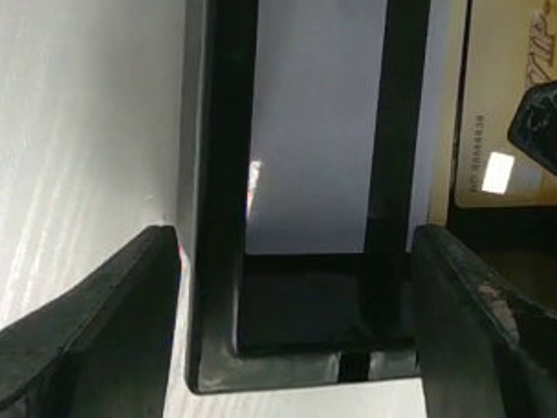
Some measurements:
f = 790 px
The distance from the surface at [501, 191] to the surface at [415, 112] is 0.060 meters.
The range from the camera to the surface at [85, 2] is 0.209 meters.
The Euclidean distance from the surface at [134, 384] to the surface at [413, 182] measures 0.124 meters.
The surface at [134, 384] lies at roughly 0.113 meters from the camera.
Relative to the surface at [363, 39], the surface at [501, 191] is further back by 0.053 meters.
The surface at [413, 182] appears at a camera distance of 0.218 meters.
The actual distance between the surface at [85, 2] and the surface at [343, 167] is close to 0.082 meters.
